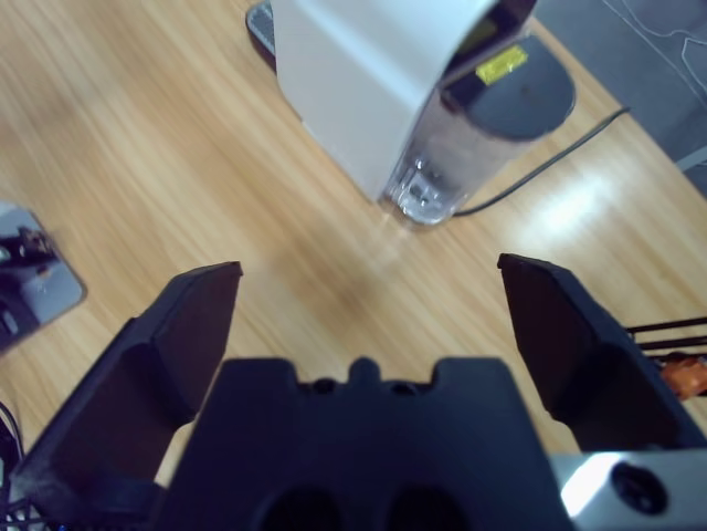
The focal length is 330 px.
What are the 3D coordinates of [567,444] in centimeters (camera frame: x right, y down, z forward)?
(20.3, 16.1, 32.3)

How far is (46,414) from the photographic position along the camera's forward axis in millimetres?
260

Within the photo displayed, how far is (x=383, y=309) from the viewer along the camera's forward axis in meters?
0.338

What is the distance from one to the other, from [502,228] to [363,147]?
0.195m

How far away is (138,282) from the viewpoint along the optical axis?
0.299 meters

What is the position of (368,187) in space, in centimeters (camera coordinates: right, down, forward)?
(0.6, -9.9, 34.5)

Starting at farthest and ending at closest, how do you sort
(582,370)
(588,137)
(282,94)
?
(588,137) > (282,94) > (582,370)

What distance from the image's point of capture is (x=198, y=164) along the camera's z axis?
33.8 centimetres

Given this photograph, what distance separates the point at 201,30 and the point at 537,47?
36.9 centimetres

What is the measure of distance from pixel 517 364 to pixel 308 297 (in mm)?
232

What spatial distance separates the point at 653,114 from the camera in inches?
64.42

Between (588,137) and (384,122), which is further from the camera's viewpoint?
(588,137)

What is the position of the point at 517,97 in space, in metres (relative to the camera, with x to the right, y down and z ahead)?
(0.103, -0.122, 0.217)

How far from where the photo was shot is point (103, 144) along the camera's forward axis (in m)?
0.324

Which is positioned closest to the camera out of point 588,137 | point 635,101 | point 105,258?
point 105,258

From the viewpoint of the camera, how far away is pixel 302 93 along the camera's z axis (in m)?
0.335

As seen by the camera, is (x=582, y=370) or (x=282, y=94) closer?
(x=582, y=370)

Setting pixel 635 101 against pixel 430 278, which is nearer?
pixel 430 278

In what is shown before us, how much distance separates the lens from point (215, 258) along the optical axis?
0.318m

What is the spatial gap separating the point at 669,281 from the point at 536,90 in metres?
0.366

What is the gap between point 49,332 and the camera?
0.903 feet

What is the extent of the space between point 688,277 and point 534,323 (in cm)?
50.8

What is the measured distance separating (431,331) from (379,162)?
0.575ft
